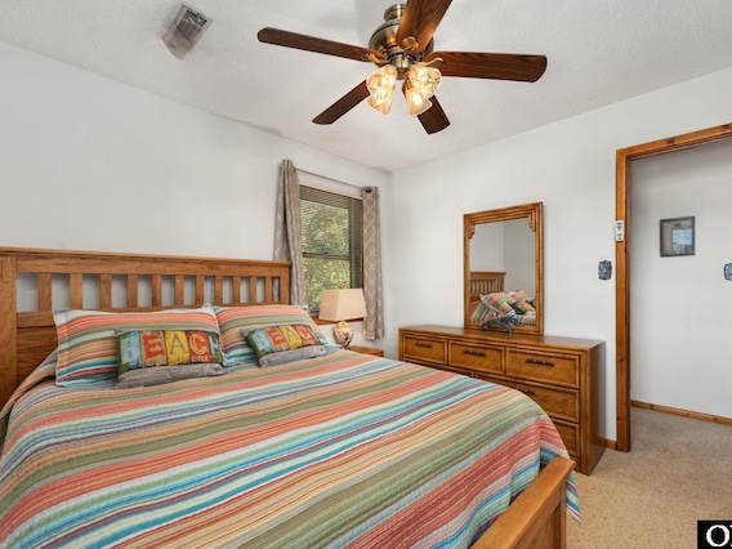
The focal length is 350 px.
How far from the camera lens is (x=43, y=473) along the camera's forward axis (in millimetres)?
856

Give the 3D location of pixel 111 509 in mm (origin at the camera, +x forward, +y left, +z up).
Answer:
(703, 492, -457)

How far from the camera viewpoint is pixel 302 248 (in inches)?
130

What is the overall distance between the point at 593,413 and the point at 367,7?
2774 mm

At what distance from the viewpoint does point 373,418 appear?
3.70ft

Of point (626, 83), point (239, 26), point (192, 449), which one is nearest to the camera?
point (192, 449)

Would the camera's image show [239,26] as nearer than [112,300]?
Yes

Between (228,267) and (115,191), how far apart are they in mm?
851

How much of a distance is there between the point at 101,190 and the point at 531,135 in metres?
3.28

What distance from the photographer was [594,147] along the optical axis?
8.69 ft

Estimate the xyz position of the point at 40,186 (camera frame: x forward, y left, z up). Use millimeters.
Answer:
(2114, 1877, 512)

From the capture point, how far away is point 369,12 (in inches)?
67.8

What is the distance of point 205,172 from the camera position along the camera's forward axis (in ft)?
9.01

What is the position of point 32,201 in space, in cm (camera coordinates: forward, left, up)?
(209, 190, 42)

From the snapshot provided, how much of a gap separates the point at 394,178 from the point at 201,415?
137 inches

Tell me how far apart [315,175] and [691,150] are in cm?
348

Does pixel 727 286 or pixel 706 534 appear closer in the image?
pixel 706 534

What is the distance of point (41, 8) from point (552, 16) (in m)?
2.52

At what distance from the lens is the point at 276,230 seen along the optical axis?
3112 millimetres

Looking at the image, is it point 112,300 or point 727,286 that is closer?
point 112,300

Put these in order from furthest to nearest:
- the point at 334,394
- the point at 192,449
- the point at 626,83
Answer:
the point at 626,83 → the point at 334,394 → the point at 192,449

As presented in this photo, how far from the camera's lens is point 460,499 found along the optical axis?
934 millimetres

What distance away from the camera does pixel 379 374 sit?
1.69 m
